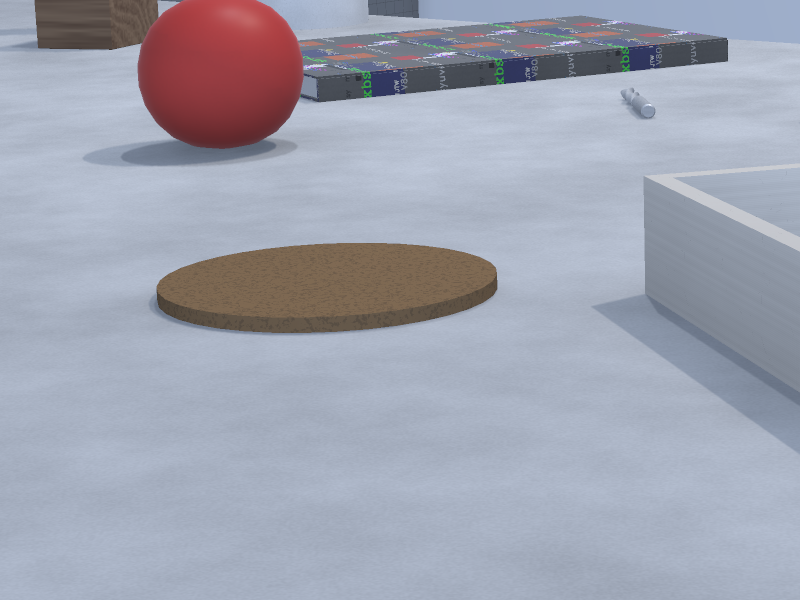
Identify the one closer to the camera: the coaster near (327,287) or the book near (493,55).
The coaster is closest.

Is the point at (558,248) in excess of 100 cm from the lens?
No.

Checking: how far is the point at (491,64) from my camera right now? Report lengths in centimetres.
Close to 99 cm.

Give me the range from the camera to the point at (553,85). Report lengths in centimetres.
Roughly 98 cm.

